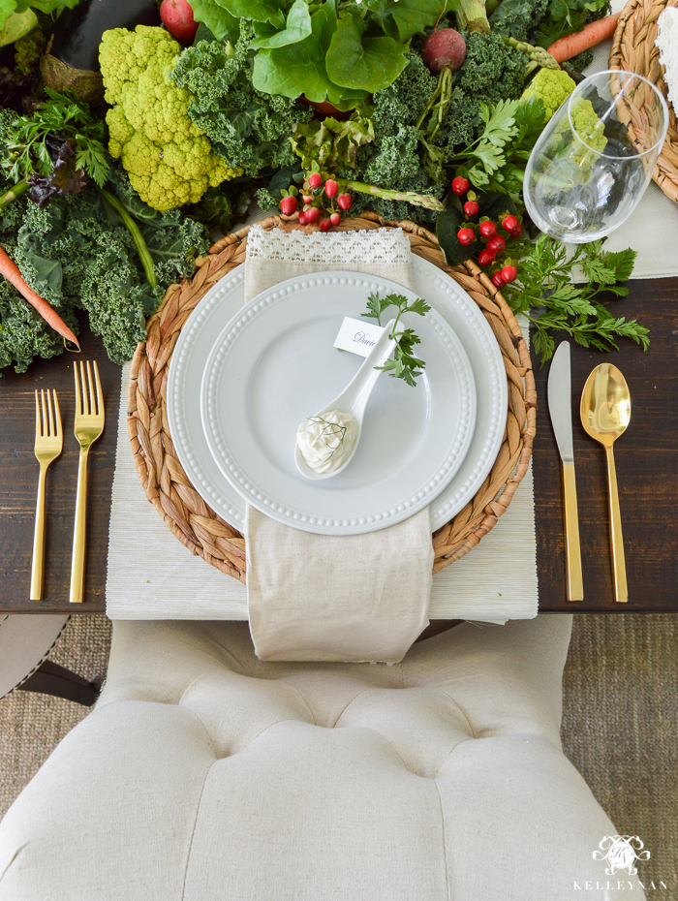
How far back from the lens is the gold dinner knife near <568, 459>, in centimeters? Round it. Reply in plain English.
The gold dinner knife near <568, 459> lies at roughly 58 centimeters from the camera.

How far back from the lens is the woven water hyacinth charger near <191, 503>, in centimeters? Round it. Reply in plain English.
The woven water hyacinth charger near <191, 503> lies at roughly 52 centimeters from the camera.

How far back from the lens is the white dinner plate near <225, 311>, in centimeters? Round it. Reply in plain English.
The white dinner plate near <225, 311> lies at roughly 55 centimeters from the camera.

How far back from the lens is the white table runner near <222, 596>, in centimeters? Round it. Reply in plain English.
The white table runner near <222, 596> lies at roughly 55 centimeters from the camera.

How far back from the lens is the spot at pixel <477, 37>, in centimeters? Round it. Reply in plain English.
The spot at pixel <477, 37> lies at roughly 56 centimeters from the camera.

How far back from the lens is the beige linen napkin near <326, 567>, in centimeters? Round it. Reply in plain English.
The beige linen napkin near <326, 567> lies at roughly 51 centimeters from the camera.

